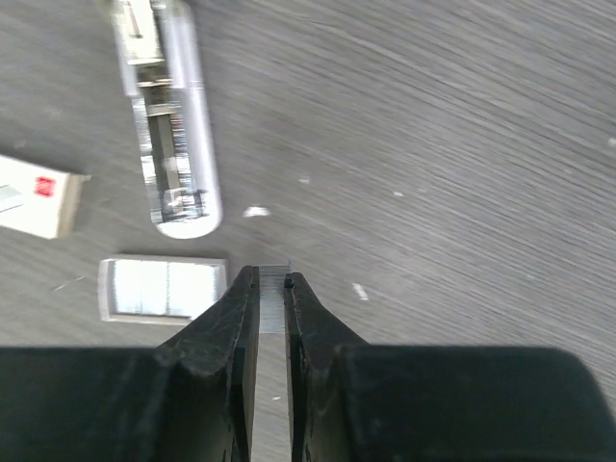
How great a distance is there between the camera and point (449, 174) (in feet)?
0.659

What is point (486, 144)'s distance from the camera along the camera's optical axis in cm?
20.0

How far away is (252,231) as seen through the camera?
19.9cm

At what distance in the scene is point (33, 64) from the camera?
182 millimetres

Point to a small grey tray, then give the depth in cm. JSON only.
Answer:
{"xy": [163, 290], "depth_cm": 19.2}

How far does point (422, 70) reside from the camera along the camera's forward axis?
0.634 ft

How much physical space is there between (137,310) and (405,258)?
132 mm

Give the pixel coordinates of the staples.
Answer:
[274,279]

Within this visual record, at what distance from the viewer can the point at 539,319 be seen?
214 millimetres

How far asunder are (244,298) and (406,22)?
15.0 centimetres

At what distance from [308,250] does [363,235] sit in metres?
0.027

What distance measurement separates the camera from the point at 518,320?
0.701 feet

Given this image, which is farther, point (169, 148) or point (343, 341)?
point (169, 148)

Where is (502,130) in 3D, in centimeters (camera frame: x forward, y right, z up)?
(19.9, 9.0, 4.7)

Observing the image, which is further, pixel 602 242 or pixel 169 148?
pixel 602 242

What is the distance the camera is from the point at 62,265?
19.6 centimetres

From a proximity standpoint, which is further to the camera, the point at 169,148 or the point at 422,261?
the point at 422,261

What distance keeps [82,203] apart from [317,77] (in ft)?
0.413

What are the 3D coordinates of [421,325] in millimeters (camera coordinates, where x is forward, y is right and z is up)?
(211, 56, -47)
